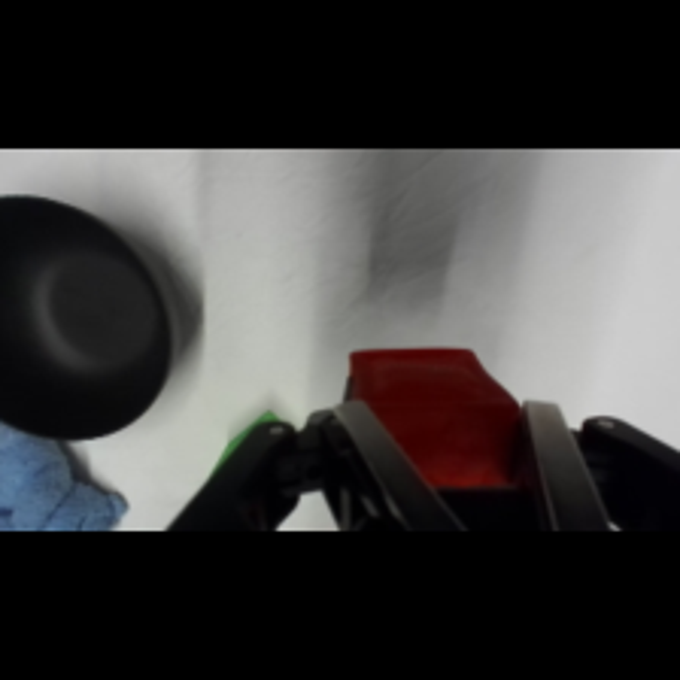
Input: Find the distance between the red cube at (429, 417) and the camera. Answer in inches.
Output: 4.6 inches
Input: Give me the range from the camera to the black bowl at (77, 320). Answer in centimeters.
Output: 30.9 centimeters
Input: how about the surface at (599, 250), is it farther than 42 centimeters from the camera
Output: No
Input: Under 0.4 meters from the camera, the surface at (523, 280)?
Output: Yes
